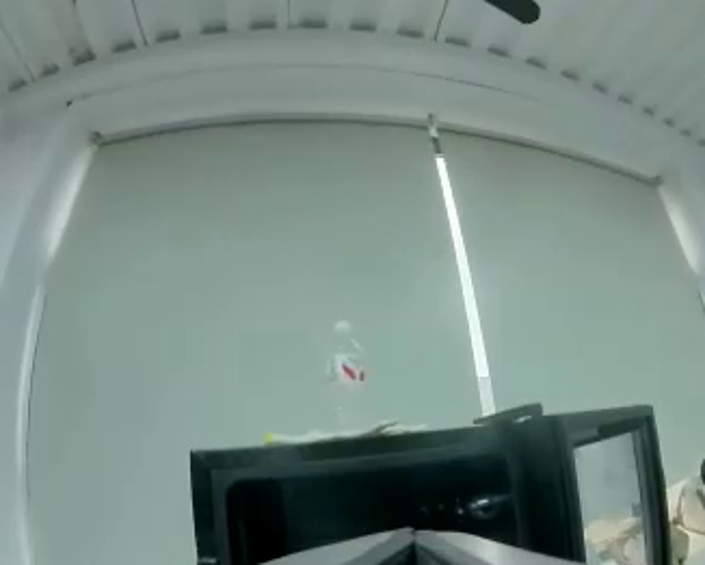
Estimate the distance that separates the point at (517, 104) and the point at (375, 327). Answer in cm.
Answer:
156.0 cm
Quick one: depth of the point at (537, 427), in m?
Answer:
0.294 m
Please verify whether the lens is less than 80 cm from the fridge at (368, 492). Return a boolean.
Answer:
true
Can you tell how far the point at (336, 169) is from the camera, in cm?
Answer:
153.8 cm
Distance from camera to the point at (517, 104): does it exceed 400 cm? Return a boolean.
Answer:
false
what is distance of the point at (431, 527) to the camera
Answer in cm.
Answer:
31.9 cm
